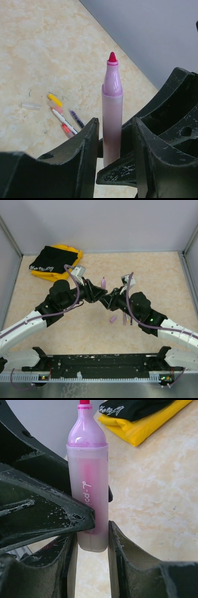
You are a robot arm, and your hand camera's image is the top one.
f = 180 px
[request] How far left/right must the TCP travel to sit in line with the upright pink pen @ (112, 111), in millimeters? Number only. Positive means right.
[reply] -2
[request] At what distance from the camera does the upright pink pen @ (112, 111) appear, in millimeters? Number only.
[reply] 123
